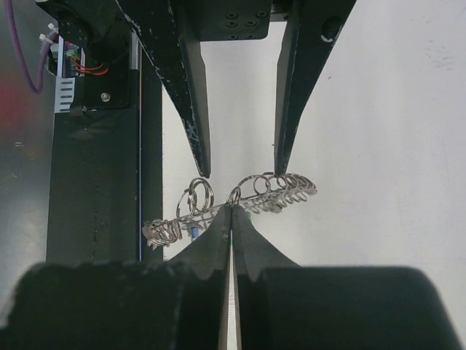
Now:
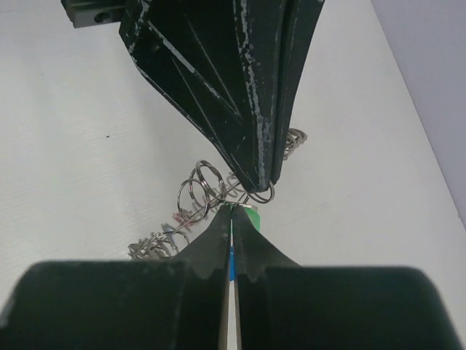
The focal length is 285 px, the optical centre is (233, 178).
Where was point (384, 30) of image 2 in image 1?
out of view
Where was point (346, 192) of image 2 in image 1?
out of view
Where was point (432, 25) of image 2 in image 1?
out of view
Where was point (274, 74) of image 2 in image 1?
moved
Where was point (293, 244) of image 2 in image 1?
hidden
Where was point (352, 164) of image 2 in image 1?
out of view
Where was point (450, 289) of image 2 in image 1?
out of view
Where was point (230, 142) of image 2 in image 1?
moved
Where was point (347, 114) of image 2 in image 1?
out of view
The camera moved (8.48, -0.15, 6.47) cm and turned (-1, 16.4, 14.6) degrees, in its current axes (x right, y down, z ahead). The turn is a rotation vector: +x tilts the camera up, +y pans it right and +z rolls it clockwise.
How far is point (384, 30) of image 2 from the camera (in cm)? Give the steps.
Same point in image 1: out of view, so can't triangulate
Depth by eye ≈ 55.1 cm
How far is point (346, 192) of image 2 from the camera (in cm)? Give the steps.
Same point in image 1: out of view, so can't triangulate
Depth by eye ≈ 45.8 cm
